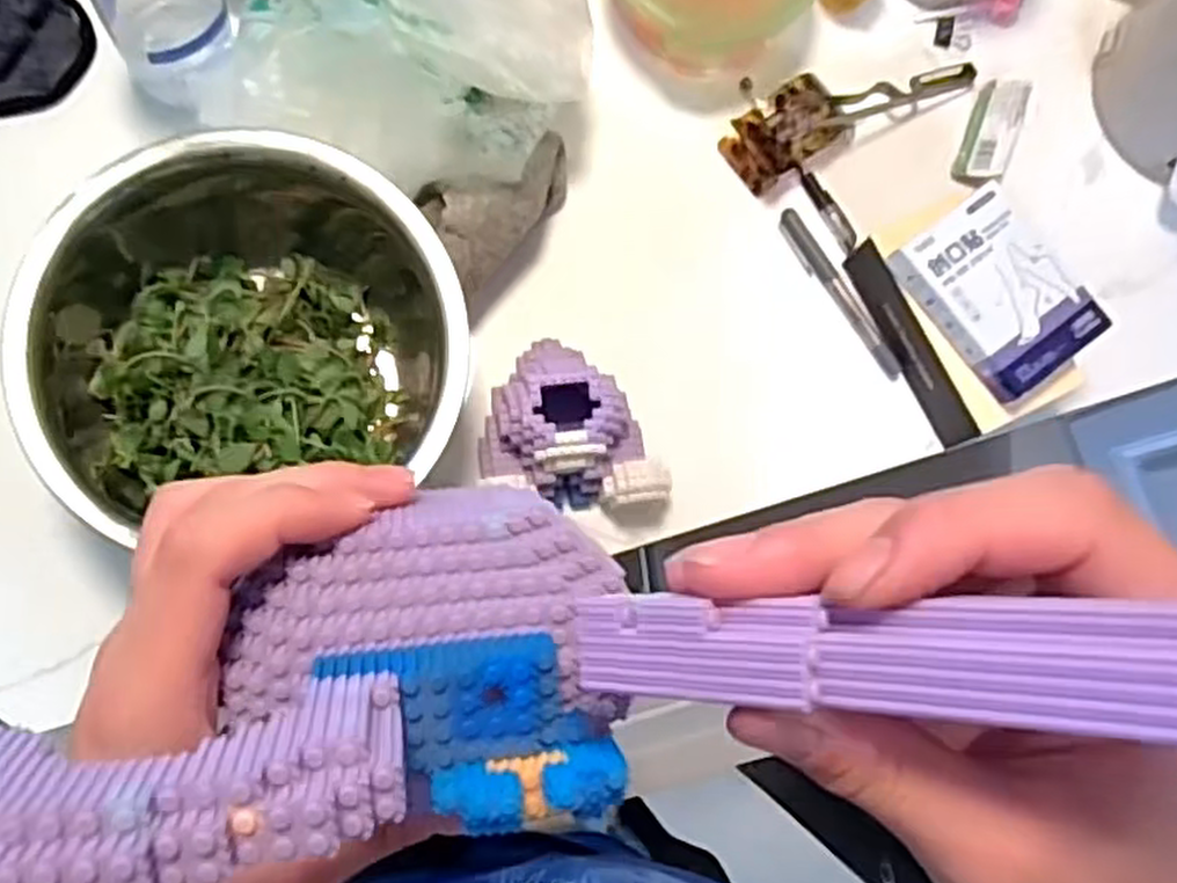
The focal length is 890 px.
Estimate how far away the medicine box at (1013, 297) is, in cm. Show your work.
Opposite edges: (928, 226), (1057, 380)
Real size parallel to the image plane ~ 12.8 cm
Size in the image = sqrt((1057 - 928)**2 + (380 - 226)**2) = 201 px
Depth = focal length * real size / size in the image = 890 * 12.8 / 201 = 56.7 cm
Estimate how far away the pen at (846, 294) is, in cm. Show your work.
Opposite edges: (781, 213), (900, 371)
Real size parallel to the image plane ~ 13.9 cm
Size in the image = sqrt((900 - 781)**2 + (371 - 213)**2) = 198 px
Depth = focal length * real size / size in the image = 890 * 13.9 / 198 = 62.5 cm
